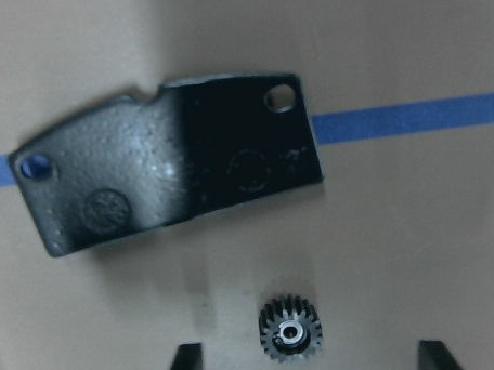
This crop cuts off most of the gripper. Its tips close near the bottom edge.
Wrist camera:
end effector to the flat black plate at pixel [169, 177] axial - 0.9 cm
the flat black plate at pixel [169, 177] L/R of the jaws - Left
